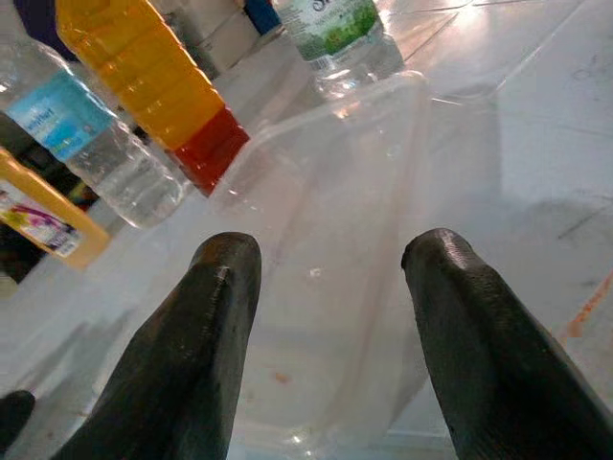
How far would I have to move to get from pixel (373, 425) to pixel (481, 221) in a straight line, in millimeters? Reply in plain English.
I'd say 84 mm.
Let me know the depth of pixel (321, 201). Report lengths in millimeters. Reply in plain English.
The depth is 216 mm.
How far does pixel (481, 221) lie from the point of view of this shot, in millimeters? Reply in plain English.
The camera is 147 mm from pixel (481, 221).
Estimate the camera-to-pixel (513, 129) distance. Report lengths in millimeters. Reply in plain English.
Looks like 175 mm.
